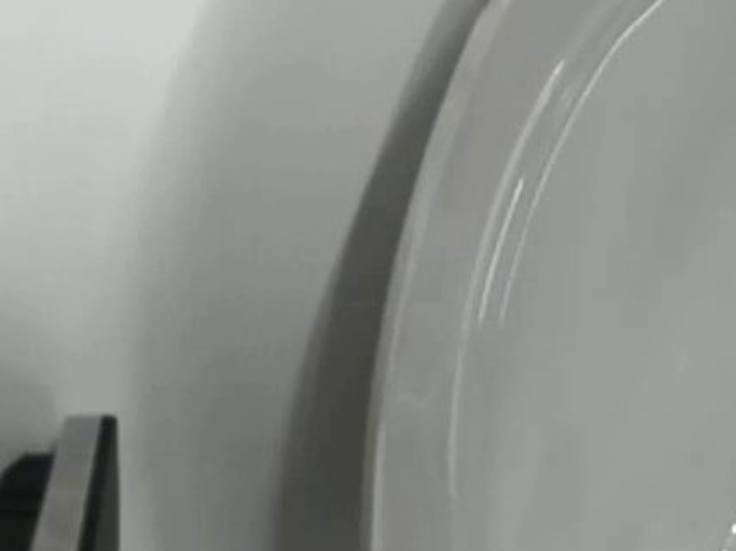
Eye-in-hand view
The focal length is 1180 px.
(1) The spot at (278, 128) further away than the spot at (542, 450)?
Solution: no
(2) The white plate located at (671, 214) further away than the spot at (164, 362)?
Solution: yes
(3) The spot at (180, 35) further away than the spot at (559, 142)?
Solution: no
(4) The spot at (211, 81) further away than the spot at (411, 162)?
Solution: no
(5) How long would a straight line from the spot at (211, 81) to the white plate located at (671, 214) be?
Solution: 0.118 m
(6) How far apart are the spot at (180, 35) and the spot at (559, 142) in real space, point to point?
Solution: 0.082 m
